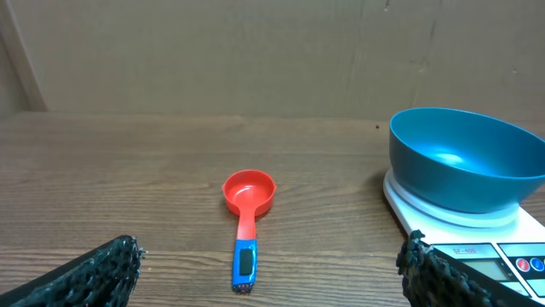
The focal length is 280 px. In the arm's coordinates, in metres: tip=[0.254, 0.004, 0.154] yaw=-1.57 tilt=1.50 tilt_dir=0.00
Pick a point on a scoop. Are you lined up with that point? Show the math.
Scoop: at (249, 188)
Where the gripper would land if lowered vertically: below the image
Error right in the image ≈ -0.027 m
Error up in the image ≈ 0.223 m
Image right, in the arm's axes = (cos(yaw), sin(yaw)) = (cos(-1.57), sin(-1.57)) = (0.001, -1.000)
Image up, in the arm's axes = (-sin(yaw), cos(yaw)) = (1.000, 0.001)
Move = error right · image right + error up · image up = -0.027 · (0.001, -1.000) + 0.223 · (1.000, 0.001) = (0.223, 0.027) m
Goal = tip + move = (0.254, 0.004) + (0.223, 0.027) = (0.477, 0.031) m
Distance to move = √(0.223² + 0.027²) = 0.225 m
Lined up (within 0.02 m)? 0.225 ≥ 0.02, so no
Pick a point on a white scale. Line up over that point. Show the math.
White scale: at (495, 241)
Where the gripper would land if lowered vertically: below the image
Error right in the image ≈ 0.237 m
Error up in the image ≈ 0.138 m
Image right, in the arm's axes = (cos(yaw), sin(yaw)) = (cos(-1.57), sin(-1.57)) = (0.001, -1.000)
Image up, in the arm's axes = (-sin(yaw), cos(yaw)) = (1.000, 0.001)
Move = error right · image right + error up · image up = 0.237 · (0.001, -1.000) + 0.138 · (1.000, 0.001) = (0.138, -0.237) m
Goal = tip + move = (0.254, 0.004) + (0.138, -0.237) = (0.392, -0.233) m
Distance to move = √(0.138² + (-0.237)²) = 0.274 m
Lined up before moving (within 0.02 m)? 0.274 ≥ 0.02, so no
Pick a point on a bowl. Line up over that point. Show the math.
Bowl: at (468, 158)
Where the gripper would land if lowered vertically: below the image
Error right in the image ≈ 0.271 m
Error up in the image ≈ 0.259 m
Image right, in the arm's axes = (cos(yaw), sin(yaw)) = (cos(-1.57), sin(-1.57)) = (0.001, -1.000)
Image up, in the arm's axes = (-sin(yaw), cos(yaw)) = (1.000, 0.001)
Move = error right · image right + error up · image up = 0.271 · (0.001, -1.000) + 0.259 · (1.000, 0.001) = (0.259, -0.271) m
Goal = tip + move = (0.254, 0.004) + (0.259, -0.271) = (0.513, -0.267) m
Distance to move = √(0.259² + (-0.271)²) = 0.375 m
Lined up before moving (within 0.02 m)? 0.375 ≥ 0.02, so no
